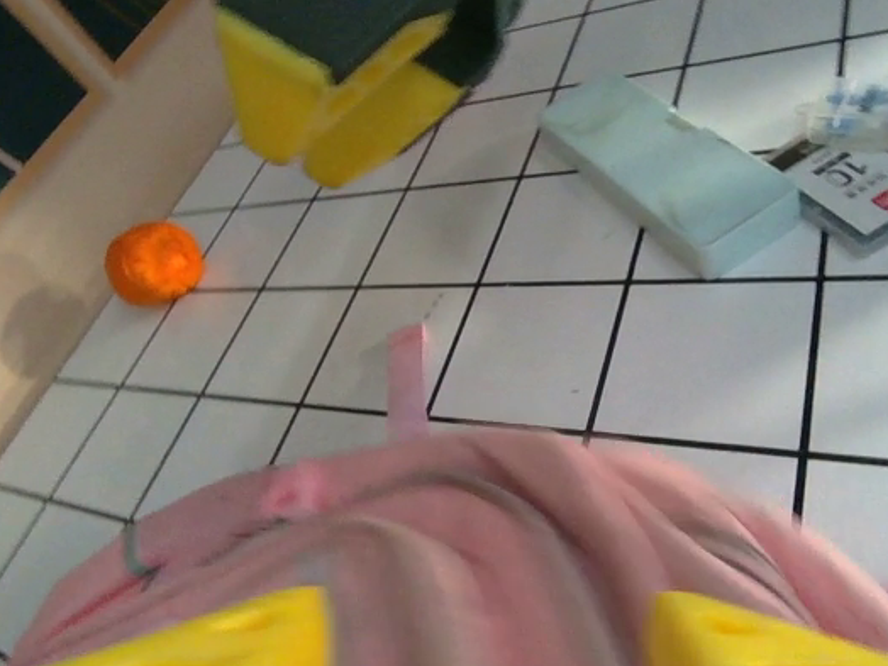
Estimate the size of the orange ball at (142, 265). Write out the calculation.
Physical span ≈ 7.5 cm
Opposite edges: (107, 274), (199, 251)
Span in pixels = √((199 − 107)² + (274 − 251)²) = 95 px
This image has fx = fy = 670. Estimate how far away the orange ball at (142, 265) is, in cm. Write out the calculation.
Depth = focal length × physical span / span in pixels = 670 × 7.5 / 95 = 52.9 cm
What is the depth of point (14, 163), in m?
0.593
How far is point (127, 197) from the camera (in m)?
0.683
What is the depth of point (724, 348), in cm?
33.8
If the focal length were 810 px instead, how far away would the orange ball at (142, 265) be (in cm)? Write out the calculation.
Depth = focal length × physical span / span in pixels = 810 × 7.5 / 95 = 63.9 cm
